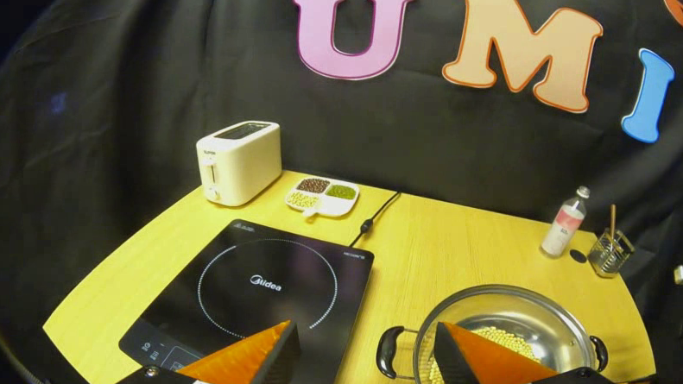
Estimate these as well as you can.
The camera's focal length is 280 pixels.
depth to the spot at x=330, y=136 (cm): 64.1
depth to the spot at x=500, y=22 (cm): 37.7
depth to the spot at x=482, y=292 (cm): 29.8
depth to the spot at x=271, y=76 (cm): 61.3
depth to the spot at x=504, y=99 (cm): 46.3
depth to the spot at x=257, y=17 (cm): 54.5
